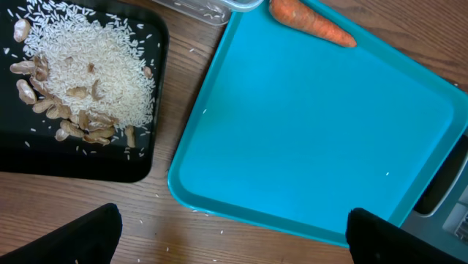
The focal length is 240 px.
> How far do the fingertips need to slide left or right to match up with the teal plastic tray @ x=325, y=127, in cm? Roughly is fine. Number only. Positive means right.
13
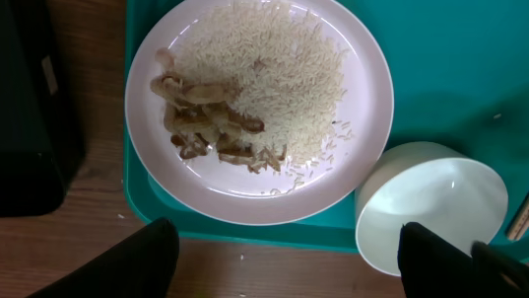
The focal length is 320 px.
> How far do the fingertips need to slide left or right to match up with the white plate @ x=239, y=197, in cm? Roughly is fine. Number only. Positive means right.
-4
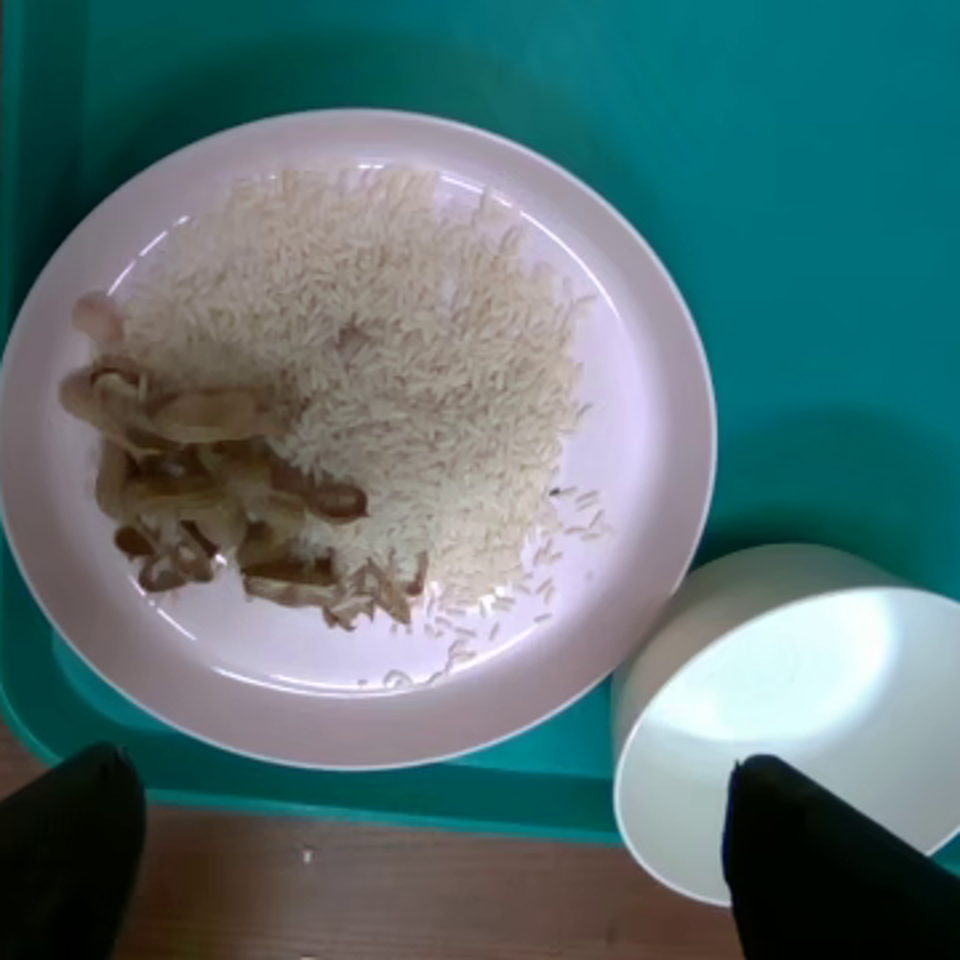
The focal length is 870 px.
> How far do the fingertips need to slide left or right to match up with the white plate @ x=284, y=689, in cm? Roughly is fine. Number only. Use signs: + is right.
-5
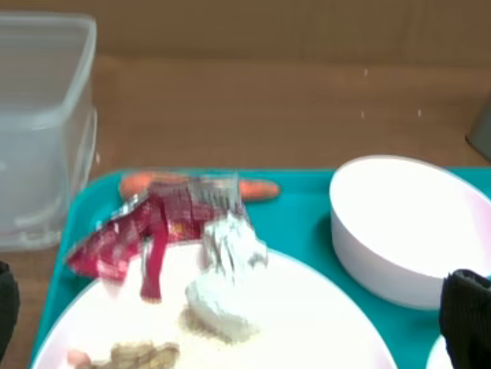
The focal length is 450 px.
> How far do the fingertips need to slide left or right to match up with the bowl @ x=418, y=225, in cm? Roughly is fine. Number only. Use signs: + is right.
15
